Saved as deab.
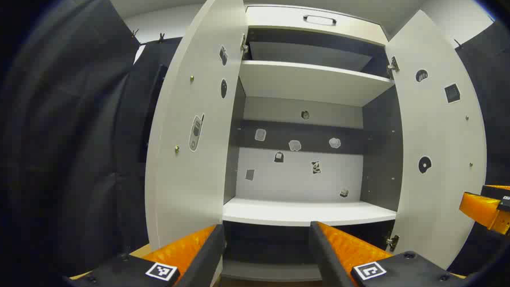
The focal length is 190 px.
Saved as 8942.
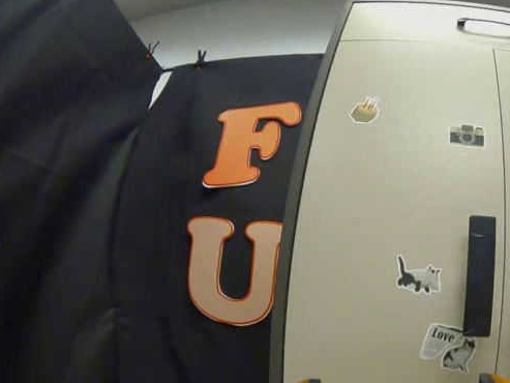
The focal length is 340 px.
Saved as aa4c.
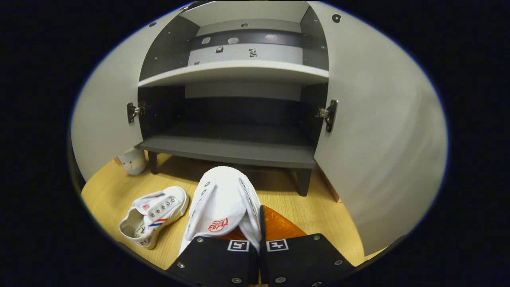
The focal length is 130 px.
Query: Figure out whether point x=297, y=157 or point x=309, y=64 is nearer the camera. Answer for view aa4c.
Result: Point x=297, y=157.
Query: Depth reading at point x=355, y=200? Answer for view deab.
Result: 63.9 cm.
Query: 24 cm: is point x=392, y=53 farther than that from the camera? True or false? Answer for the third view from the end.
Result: True.
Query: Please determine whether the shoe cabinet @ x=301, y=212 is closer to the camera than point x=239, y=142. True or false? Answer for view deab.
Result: True.
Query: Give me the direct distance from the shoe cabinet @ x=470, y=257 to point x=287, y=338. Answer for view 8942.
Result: 24.1 cm.
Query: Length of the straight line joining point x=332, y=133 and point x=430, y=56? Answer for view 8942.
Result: 21.7 cm.
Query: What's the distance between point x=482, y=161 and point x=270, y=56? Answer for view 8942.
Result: 101.3 cm.
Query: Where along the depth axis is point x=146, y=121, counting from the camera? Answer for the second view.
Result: 113.3 cm.
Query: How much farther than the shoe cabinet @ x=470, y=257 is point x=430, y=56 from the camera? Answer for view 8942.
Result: 14.5 cm.
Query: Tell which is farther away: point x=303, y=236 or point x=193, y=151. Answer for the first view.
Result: Point x=303, y=236.
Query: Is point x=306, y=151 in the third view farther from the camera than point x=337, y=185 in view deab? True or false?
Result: False.
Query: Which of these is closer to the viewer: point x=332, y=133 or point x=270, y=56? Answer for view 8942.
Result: Point x=332, y=133.
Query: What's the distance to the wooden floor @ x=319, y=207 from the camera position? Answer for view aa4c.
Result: 25.8 cm.
